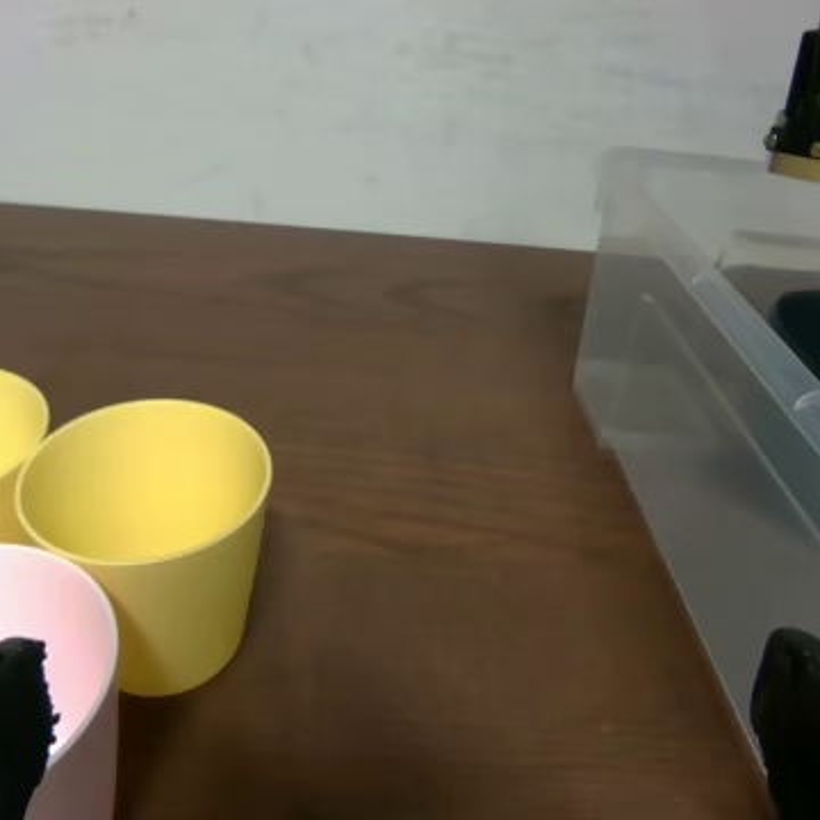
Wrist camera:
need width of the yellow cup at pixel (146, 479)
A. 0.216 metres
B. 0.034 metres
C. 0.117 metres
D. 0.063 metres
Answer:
D
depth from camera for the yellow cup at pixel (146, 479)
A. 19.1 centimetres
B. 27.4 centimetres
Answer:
B
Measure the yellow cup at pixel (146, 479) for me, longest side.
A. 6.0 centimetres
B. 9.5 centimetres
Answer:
B
